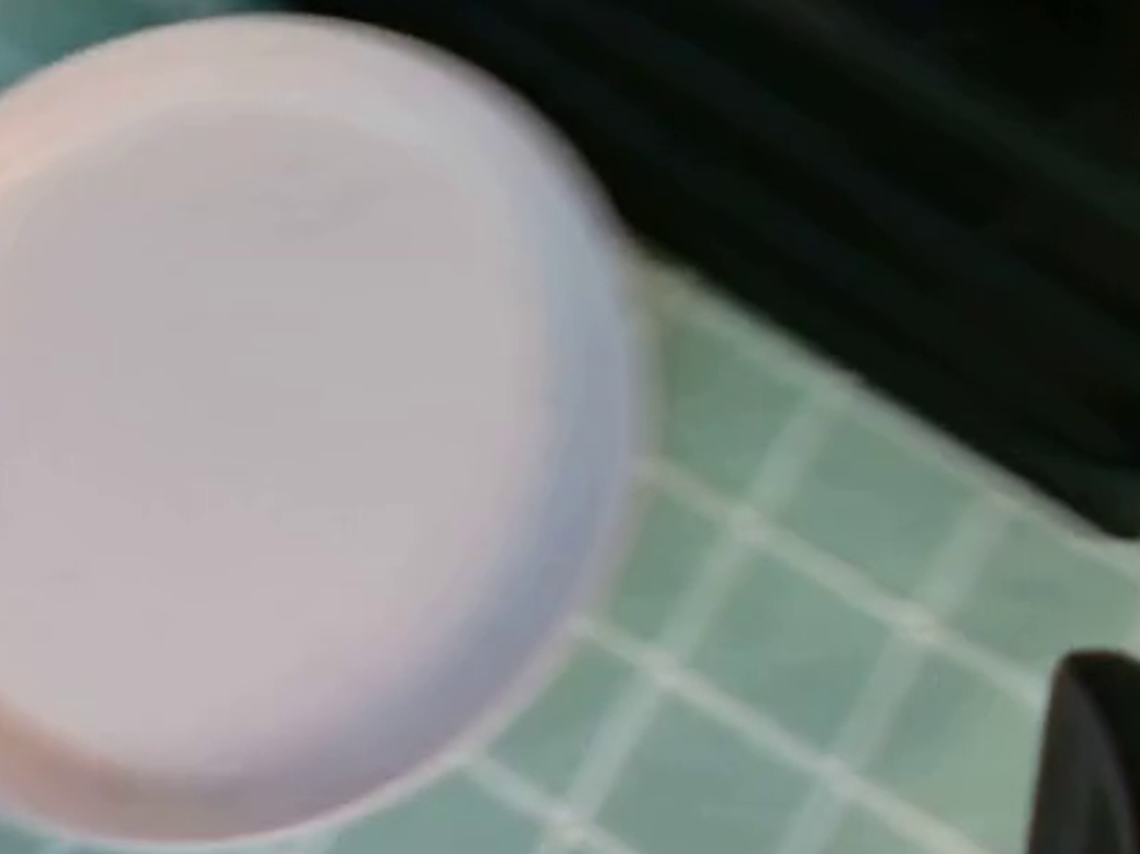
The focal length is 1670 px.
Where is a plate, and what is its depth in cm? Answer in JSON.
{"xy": [214, 386], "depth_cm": 41.4}
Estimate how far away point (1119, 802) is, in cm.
9.5
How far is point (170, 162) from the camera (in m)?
0.429
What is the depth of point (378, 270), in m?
0.423
